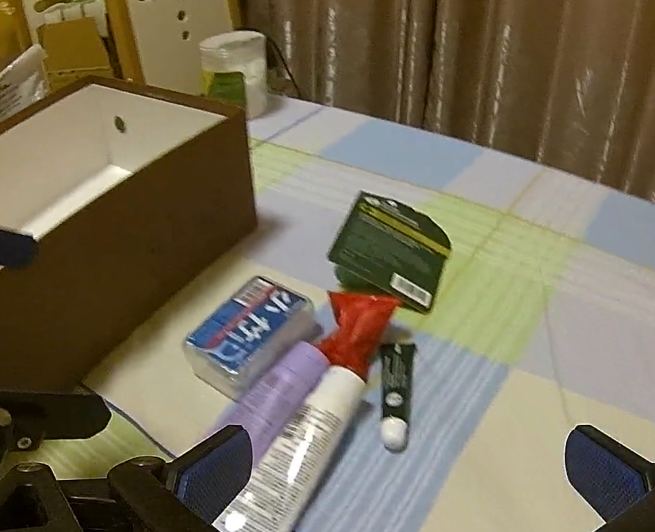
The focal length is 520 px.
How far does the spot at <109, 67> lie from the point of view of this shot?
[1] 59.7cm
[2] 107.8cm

[2]

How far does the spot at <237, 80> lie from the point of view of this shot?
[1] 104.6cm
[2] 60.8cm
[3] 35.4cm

[2]

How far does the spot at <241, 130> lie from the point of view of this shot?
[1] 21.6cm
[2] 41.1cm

[2]

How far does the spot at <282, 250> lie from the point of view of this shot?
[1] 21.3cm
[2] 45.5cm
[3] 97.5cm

[2]

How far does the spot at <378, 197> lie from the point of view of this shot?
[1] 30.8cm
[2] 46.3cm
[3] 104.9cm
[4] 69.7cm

[2]

